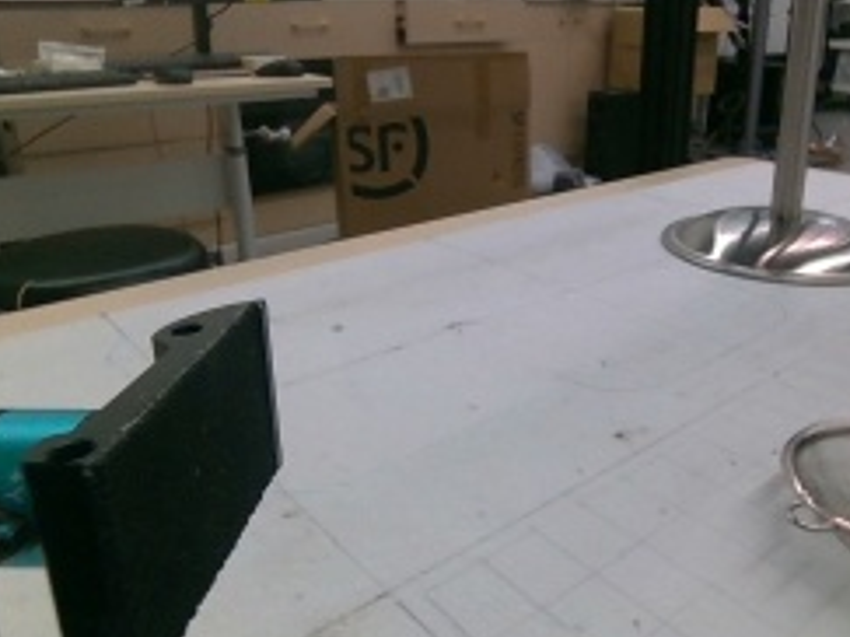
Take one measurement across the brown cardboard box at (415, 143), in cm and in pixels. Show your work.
Actual size ~ 50.5 cm
Endpoints: (335, 146), (528, 141)
Size in the image = sqrt((528 - 335)**2 + (146 - 141)**2) = 193 px
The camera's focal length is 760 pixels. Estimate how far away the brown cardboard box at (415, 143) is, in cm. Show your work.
Depth = focal length * actual size / size in the image = 760 * 50.5 / 193 = 198.9 cm
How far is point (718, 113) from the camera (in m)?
3.73
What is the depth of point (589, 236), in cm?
50.1
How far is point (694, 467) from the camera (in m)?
0.25
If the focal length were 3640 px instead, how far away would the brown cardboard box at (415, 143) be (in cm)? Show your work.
Depth = focal length * actual size / size in the image = 3640 * 50.5 / 193 = 952.4 cm
